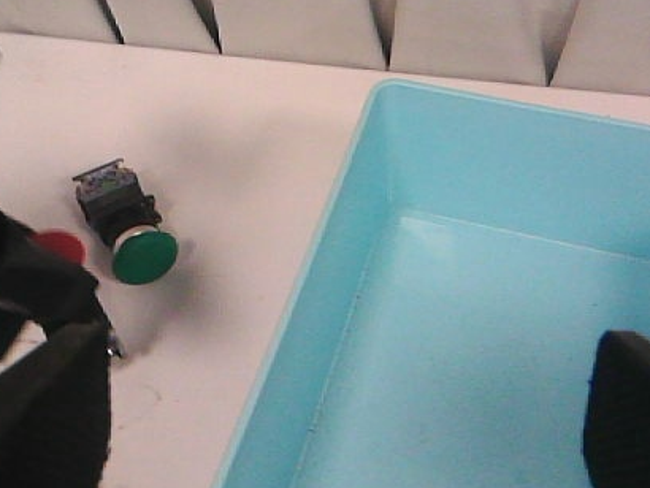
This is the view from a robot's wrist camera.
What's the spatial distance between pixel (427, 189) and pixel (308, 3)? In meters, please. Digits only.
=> 0.156
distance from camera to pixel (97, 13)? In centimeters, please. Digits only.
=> 57.7
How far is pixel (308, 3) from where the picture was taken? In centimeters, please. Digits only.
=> 51.7
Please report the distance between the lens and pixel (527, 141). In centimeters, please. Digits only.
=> 41.1
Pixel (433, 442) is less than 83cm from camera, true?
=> yep
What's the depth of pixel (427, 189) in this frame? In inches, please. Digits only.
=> 18.4
